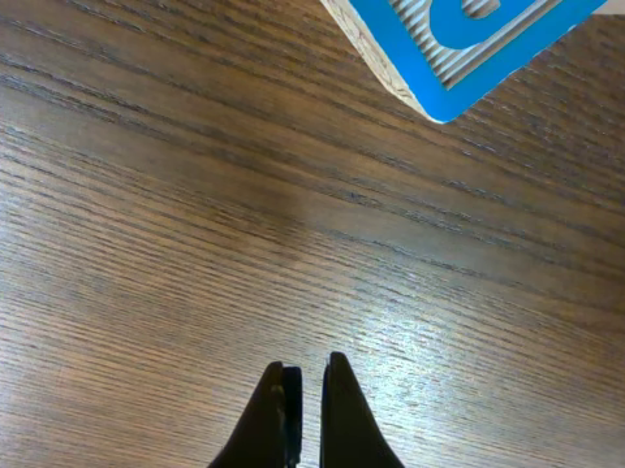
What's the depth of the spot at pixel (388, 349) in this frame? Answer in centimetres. 12.5
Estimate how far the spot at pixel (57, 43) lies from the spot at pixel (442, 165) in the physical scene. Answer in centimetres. 8.6
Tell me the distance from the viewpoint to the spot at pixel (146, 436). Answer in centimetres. 13.6
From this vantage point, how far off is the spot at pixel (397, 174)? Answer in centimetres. 10.0
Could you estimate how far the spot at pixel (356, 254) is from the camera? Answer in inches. 4.3
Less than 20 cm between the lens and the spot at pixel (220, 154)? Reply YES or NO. YES
